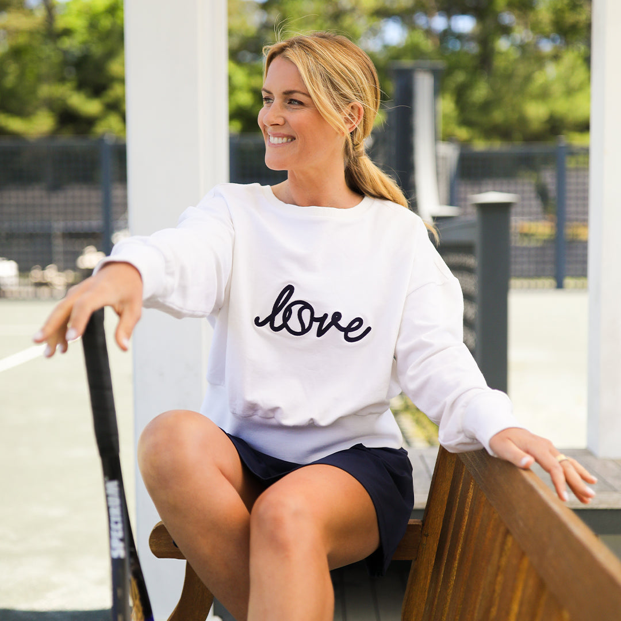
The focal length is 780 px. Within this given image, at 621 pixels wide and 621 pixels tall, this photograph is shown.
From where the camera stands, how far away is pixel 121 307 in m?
1.07

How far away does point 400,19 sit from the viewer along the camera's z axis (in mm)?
21750

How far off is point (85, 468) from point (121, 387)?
158 cm

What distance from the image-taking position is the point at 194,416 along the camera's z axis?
1.33m

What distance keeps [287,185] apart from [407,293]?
353 millimetres

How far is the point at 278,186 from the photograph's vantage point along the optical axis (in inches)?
65.4

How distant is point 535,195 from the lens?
11188 mm

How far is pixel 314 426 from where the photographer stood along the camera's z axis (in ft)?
4.92

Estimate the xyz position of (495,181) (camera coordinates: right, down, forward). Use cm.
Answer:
(267, -185, 1127)

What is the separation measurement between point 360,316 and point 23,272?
981cm

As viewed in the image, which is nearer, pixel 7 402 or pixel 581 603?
pixel 581 603

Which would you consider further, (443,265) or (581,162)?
(581,162)

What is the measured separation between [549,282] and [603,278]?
8909mm

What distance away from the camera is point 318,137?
1.56m

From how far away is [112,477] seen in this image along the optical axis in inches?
41.2

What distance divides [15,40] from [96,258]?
1196cm

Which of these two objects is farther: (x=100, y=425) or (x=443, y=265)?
(x=443, y=265)

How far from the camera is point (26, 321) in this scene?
8031 millimetres

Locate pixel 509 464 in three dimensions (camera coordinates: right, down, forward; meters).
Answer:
(0.29, 0.22, 1.13)

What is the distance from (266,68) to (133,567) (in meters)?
0.99

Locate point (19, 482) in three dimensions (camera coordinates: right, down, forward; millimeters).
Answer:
(-1201, 708, 3229)

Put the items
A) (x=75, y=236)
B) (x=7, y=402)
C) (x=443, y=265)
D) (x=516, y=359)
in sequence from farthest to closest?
(x=75, y=236) → (x=516, y=359) → (x=7, y=402) → (x=443, y=265)

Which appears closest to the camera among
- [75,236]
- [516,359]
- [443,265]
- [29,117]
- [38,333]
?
[38,333]
